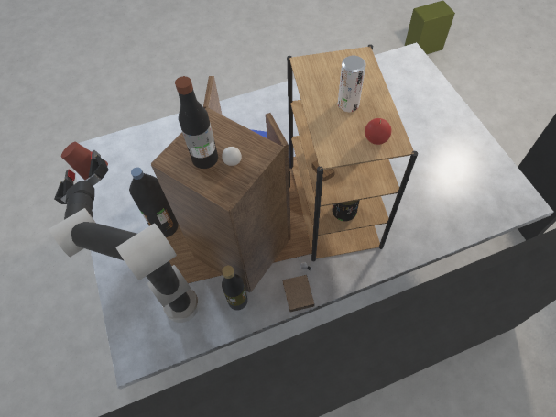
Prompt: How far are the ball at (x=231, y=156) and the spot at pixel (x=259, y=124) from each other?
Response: Estimated: 0.77 metres.

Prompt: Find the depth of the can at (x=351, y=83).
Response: I'd estimate 1.02 metres.

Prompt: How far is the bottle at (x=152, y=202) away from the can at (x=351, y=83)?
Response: Just about 0.66 metres.

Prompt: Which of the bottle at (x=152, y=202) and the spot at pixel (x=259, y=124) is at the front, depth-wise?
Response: It looks like the bottle at (x=152, y=202) is nearer.

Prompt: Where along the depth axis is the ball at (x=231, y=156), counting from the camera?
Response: It's 0.99 metres away.

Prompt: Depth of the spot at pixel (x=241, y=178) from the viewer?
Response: Close to 1.01 metres.

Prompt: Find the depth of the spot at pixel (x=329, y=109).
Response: 1.11 metres from the camera.

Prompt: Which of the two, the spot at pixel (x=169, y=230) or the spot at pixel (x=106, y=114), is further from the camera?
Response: I'd go with the spot at pixel (x=106, y=114).

